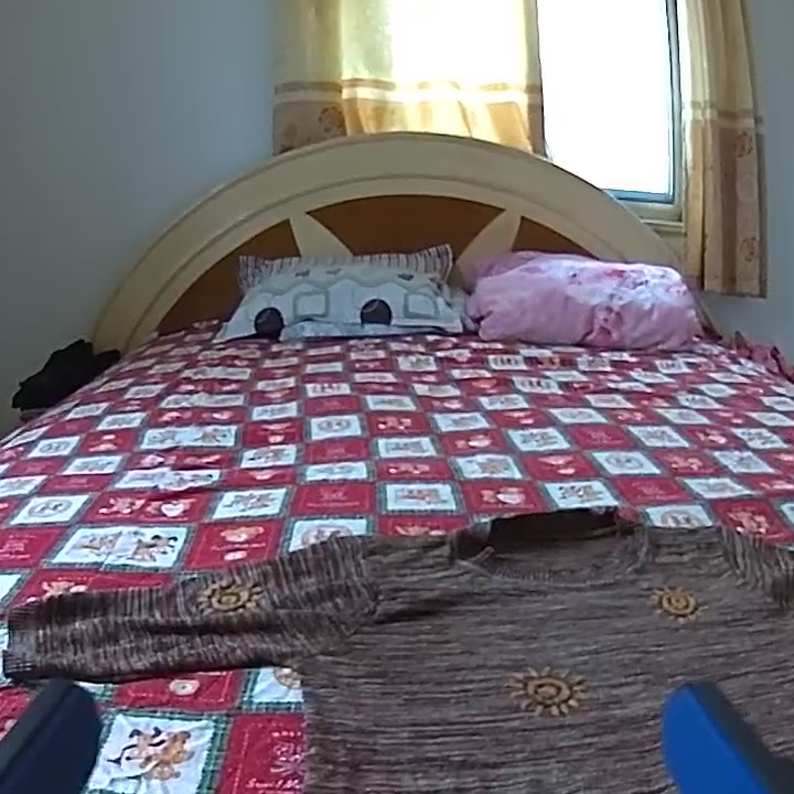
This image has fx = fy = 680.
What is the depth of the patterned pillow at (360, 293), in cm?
181.6
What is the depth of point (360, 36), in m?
1.65
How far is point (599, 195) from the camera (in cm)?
179.7
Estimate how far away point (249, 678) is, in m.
0.48
